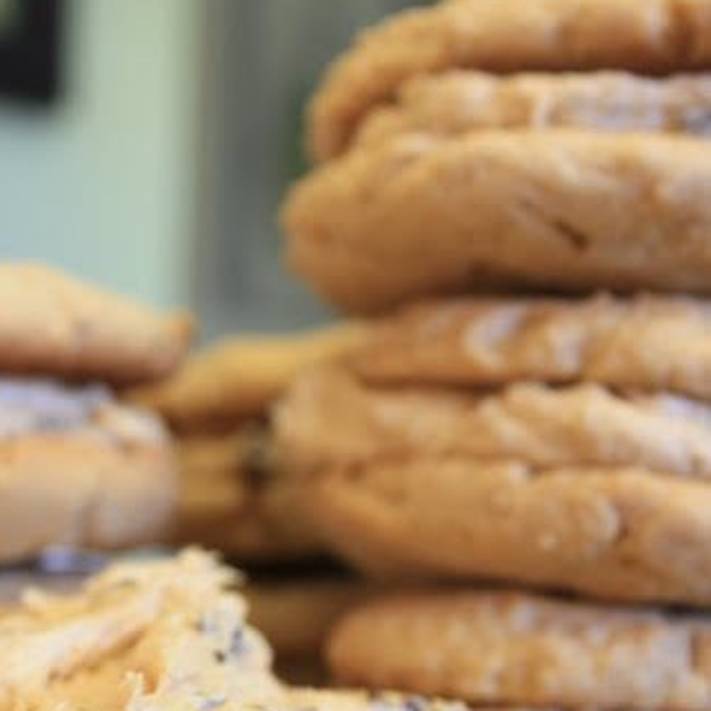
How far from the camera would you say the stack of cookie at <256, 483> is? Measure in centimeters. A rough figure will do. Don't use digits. thirty-four centimetres
